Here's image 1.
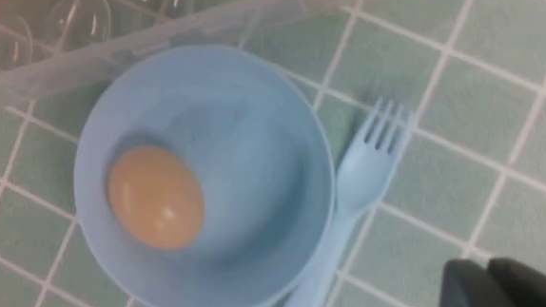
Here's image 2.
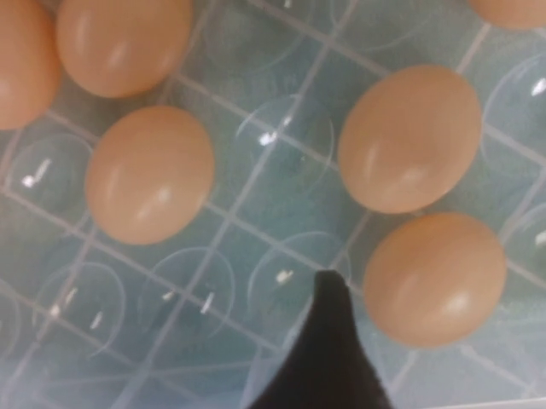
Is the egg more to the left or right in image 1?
Left.
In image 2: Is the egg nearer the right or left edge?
Right.
